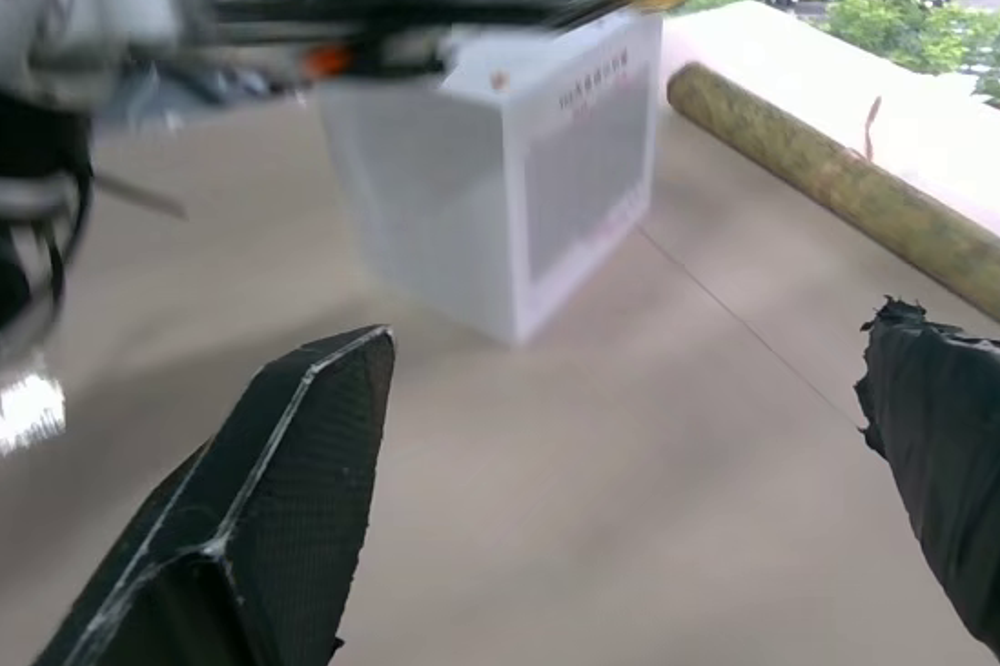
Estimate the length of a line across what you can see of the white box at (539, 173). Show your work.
Actual size ≈ 19.1 cm
Opposite edges: (360, 235), (655, 133)
Apparent size = √((655 − 360)² + (235 − 133)²) = 312 px
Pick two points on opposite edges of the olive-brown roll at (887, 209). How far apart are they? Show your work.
Actual size ≈ 4.2 cm
Opposite edges: (871, 237), (904, 181)
Apparent size = √((904 − 871)² + (237 − 181)²) = 65 px
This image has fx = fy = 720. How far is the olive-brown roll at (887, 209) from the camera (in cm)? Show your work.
Distance = focal length × actual size ÷ apparent size = 720 × 4.2 ÷ 65 = 46.5 cm
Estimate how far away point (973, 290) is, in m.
0.43
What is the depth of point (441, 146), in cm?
34.3
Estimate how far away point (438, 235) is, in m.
0.38
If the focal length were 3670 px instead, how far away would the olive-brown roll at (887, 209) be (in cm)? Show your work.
Distance = focal length × actual size ÷ apparent size = 3670 × 4.2 ÷ 65 = 237.1 cm
